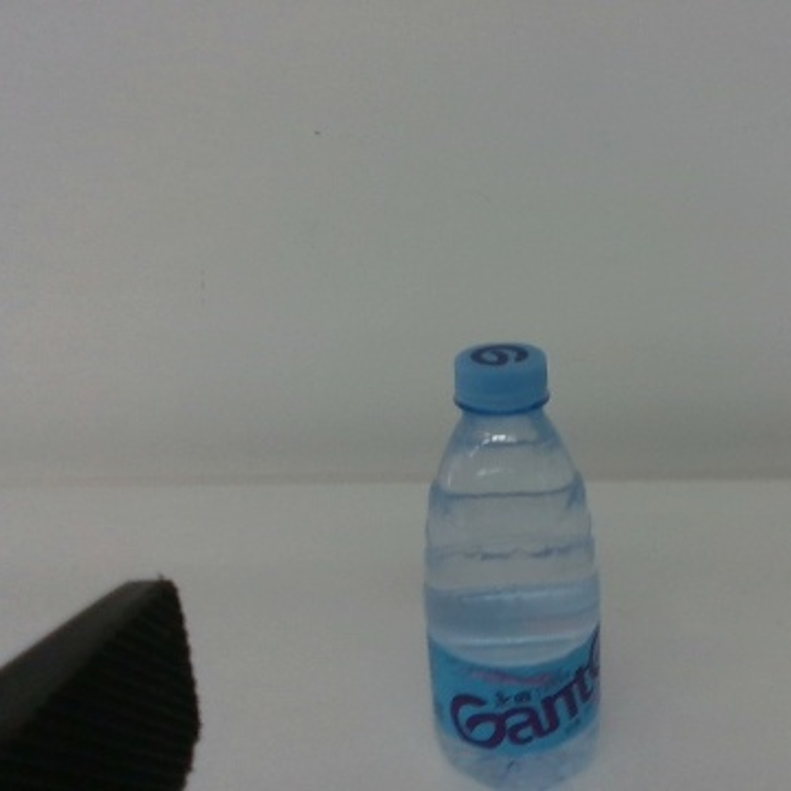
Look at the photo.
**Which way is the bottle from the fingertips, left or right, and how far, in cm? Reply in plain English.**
1.1 centimeters to the left.

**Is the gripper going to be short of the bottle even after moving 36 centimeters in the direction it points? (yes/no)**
no

